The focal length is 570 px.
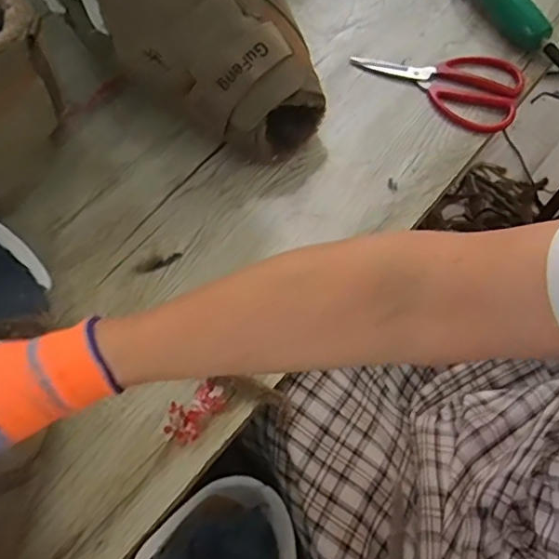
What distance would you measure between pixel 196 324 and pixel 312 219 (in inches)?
9.67

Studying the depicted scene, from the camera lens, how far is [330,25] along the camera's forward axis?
664mm

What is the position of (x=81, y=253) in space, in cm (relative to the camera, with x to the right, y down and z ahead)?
(-18.5, -2.6, 55.6)

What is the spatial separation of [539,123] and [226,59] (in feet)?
2.952

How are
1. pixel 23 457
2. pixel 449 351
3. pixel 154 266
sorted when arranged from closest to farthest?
pixel 449 351 < pixel 23 457 < pixel 154 266

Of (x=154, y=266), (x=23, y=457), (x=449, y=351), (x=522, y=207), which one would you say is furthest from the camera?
(x=522, y=207)

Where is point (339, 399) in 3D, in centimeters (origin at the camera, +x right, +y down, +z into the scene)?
(5.4, 10.4, 50.0)

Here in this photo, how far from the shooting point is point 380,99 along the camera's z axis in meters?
0.618

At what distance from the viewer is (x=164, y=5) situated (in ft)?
1.591

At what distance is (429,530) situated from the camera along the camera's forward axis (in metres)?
0.446

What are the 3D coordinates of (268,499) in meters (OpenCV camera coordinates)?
(-0.009, 0.200, 0.540)

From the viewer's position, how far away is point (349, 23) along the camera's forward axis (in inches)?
26.42

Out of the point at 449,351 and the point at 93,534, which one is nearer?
the point at 449,351

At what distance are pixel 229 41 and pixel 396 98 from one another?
209mm

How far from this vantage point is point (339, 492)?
18.10 inches

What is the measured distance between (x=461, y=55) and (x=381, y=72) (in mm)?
103

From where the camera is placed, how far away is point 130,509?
0.455 m

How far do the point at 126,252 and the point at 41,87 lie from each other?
0.161 m

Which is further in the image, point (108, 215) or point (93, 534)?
point (108, 215)

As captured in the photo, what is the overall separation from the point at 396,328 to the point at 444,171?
0.968 feet

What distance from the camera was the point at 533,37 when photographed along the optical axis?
1.976 ft

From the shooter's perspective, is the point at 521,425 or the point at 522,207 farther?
the point at 522,207

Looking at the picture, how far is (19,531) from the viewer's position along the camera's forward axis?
16.85 inches
